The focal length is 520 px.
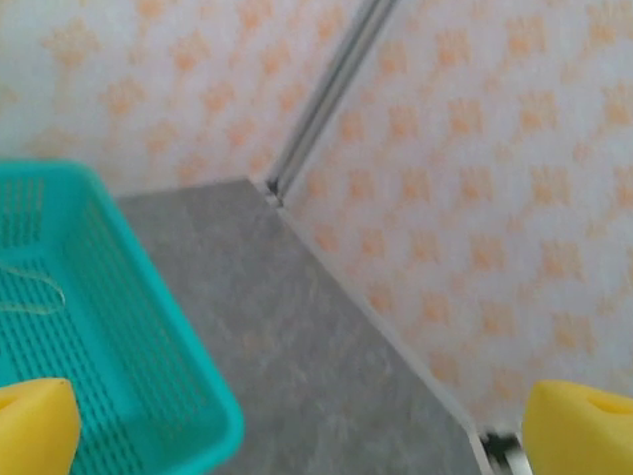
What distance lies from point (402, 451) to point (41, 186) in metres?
0.500

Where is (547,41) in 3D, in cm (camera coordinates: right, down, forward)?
(27.7, -23.5, 62.5)

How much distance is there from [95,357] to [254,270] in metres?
0.257

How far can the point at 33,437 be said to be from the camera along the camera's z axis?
81 millimetres

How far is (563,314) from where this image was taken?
0.681 metres

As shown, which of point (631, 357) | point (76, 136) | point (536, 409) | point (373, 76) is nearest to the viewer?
point (536, 409)

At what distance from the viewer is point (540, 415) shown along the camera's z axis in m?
0.093

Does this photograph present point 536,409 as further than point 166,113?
No

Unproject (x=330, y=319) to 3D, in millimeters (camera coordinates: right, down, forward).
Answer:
(18, 112, 723)

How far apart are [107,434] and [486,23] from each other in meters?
0.638

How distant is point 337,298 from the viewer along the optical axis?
30.00 inches

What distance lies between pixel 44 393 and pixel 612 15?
26.61 inches

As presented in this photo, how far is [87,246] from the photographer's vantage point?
1.772 ft

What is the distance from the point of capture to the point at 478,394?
0.779 meters

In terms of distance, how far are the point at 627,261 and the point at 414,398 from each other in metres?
0.305

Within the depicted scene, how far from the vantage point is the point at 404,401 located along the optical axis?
2.239 ft

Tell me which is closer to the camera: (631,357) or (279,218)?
(631,357)

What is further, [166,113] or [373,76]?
[373,76]

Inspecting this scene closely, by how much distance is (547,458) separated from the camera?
0.091 metres

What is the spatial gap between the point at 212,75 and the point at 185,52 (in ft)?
0.201

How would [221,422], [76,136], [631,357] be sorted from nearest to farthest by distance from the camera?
[221,422] < [76,136] < [631,357]

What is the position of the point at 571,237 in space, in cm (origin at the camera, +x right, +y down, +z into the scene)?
(31.3, -0.1, 65.5)

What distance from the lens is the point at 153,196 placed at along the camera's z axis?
72.7 centimetres
